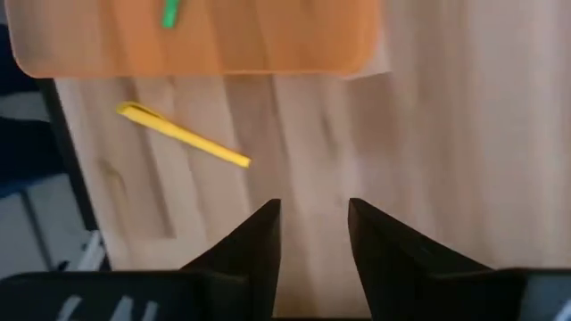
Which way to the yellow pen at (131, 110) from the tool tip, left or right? Left!
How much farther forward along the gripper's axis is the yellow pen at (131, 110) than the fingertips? 169 millimeters forward.
